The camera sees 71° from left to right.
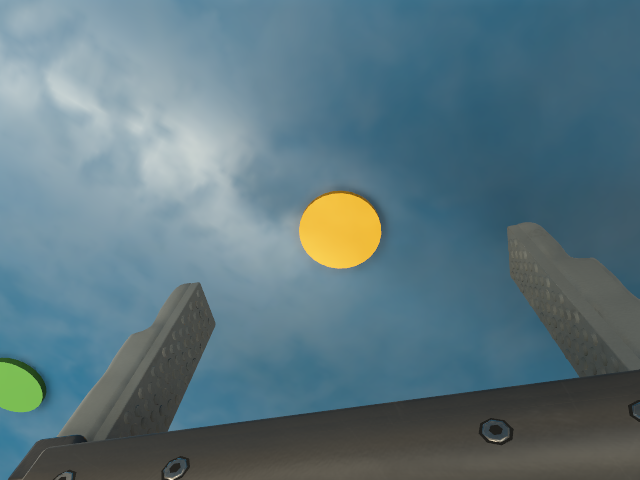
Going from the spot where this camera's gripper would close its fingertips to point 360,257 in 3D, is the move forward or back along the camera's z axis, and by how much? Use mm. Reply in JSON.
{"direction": "forward", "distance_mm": 59}

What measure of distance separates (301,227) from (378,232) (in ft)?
0.123

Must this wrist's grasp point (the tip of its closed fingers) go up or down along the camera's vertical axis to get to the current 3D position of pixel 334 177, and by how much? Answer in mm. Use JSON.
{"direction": "up", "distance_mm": 44}

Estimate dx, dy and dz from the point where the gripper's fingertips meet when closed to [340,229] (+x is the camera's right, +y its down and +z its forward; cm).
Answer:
(-0.1, -1.9, 5.3)

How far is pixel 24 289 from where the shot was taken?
24.8 cm

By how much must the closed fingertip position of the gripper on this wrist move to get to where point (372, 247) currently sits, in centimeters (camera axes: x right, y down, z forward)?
(1.4, -1.0, 5.6)

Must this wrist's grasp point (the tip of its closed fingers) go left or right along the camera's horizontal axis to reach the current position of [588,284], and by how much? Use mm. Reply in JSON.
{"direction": "right", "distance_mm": 56}

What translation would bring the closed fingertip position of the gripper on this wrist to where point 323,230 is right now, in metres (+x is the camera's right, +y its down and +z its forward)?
(-0.010, -0.019, 0.054)

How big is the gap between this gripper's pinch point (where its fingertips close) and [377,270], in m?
0.069

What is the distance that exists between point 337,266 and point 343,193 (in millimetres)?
39

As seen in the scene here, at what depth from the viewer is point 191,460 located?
0.073m

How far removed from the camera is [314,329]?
0.248 meters

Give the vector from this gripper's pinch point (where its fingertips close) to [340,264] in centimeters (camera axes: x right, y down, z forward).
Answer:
(-0.1, -0.2, 6.1)

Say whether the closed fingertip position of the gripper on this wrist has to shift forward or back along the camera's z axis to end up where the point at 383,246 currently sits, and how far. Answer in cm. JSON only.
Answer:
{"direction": "forward", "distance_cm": 6.0}

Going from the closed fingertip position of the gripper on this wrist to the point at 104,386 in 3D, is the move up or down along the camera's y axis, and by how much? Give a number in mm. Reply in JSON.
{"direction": "down", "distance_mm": 25}

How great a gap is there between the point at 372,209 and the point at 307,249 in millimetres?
38

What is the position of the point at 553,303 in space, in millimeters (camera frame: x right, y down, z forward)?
(63, 17, 121)

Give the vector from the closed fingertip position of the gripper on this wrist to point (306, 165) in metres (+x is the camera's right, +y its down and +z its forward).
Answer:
(-0.018, -0.049, 0.045)

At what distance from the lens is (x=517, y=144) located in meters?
0.199

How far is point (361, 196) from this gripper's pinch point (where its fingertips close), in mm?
61
